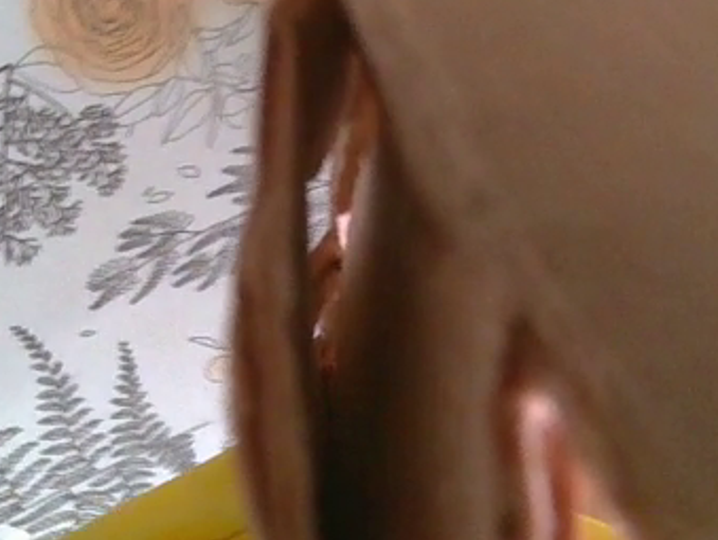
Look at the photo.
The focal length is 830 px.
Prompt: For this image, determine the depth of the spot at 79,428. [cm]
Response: About 22cm

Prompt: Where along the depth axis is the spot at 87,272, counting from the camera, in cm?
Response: About 21cm

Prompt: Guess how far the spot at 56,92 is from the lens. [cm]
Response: About 19cm

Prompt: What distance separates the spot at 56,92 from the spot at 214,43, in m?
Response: About 0.04m

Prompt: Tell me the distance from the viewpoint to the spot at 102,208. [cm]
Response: About 21cm

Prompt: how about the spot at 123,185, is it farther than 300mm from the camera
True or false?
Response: False

